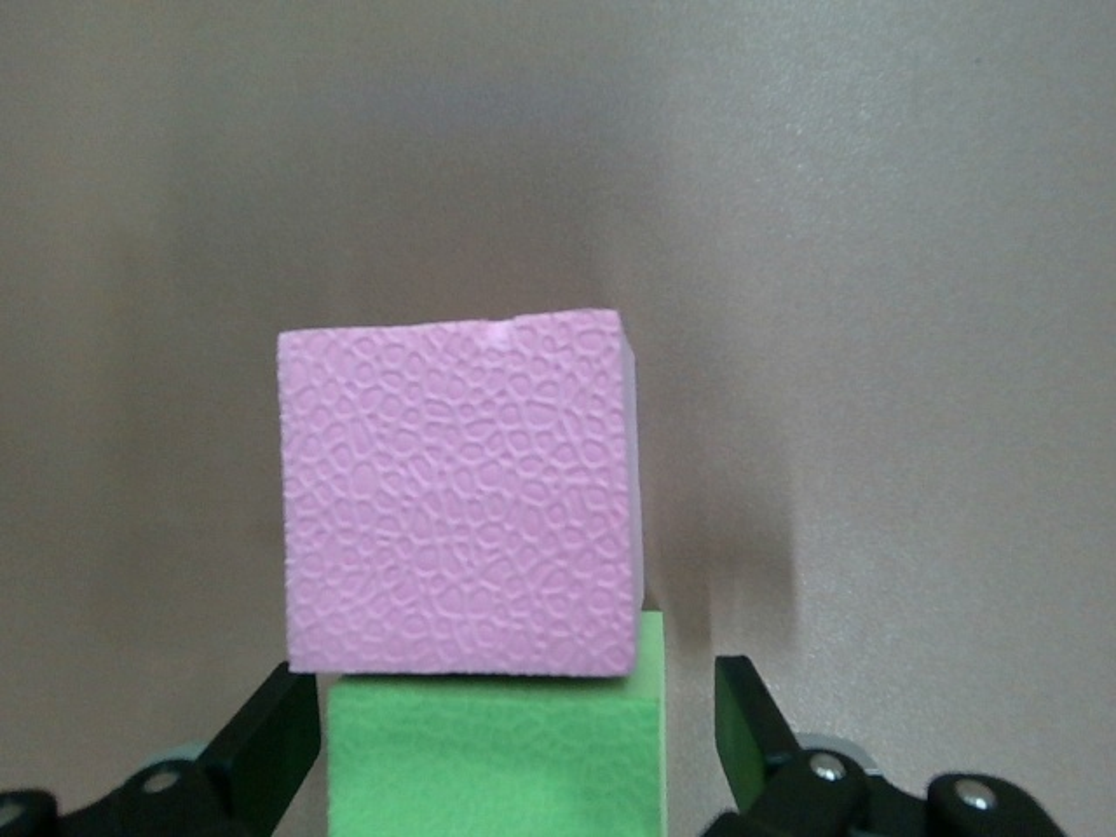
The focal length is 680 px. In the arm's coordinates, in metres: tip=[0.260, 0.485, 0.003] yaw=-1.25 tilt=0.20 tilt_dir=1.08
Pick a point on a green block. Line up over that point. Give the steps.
Green block: at (440, 757)
Spot straight below the gripper: (517, 667)
Offset right in the picture ≈ -0.004 m
Offset up in the picture ≈ 0.000 m
Picture right, in the arm's axes = (cos(yaw), sin(yaw)) = (cos(-1.25), sin(-1.25)) = (0.315, -0.949)
Picture up, in the arm's axes = (-sin(yaw), cos(yaw)) = (0.949, 0.315)
Move = offset right × picture right + offset up × picture up = -0.004 × (0.315, -0.949) + 0.000 × (0.949, 0.315) = (-0.001, 0.004) m
Target = tip + move = (0.260, 0.485) + (-0.001, 0.004) = (0.259, 0.489) m
Distance to move = √((-0.001)² + 0.004²) = 0.004 m
Already lined up (within 0.02 m)? 0.004 < 0.02, so yes
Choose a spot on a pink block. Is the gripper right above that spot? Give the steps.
Pink block: at (462, 471)
Spot straight below the gripper: (517, 667)
Offset right in the picture ≈ 0.002 m
Offset up in the picture ≈ 0.050 m
Picture right, in the arm's axes = (cos(yaw), sin(yaw)) = (cos(-1.25), sin(-1.25)) = (0.315, -0.949)
Picture up, in the arm's axes = (-sin(yaw), cos(yaw)) = (0.949, 0.315)
Move = offset right × picture right + offset up × picture up = 0.002 × (0.315, -0.949) + 0.050 × (0.949, 0.315) = (0.048, 0.014) m
Target = tip + move = (0.260, 0.485) + (0.048, 0.014) = (0.308, 0.499) m
Distance to move = √(0.048² + 0.014²) = 0.050 m
Lined up (within 0.02 m)? 0.050 ≥ 0.02, so no
